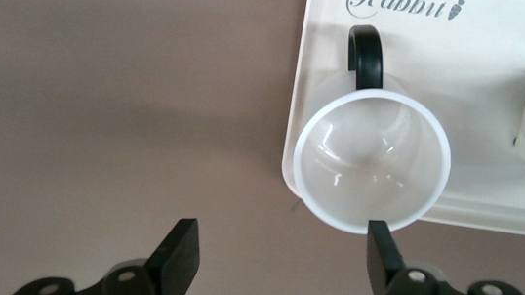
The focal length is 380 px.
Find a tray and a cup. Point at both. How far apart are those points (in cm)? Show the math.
Tray: at (470, 18), depth: about 28.4 cm
Cup: at (373, 149), depth: about 31.6 cm
Difference in the image plane: about 12.4 cm
Depth difference = 31.6 - 28.4 = 3.2 cm
Distance = sqrt(difference in the image plane^2 + depth difference^2) = sqrt(12.4^2 + 3.2^2) = 12.8 cm
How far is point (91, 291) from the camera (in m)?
0.113
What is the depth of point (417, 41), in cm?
29.0
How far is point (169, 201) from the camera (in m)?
0.340
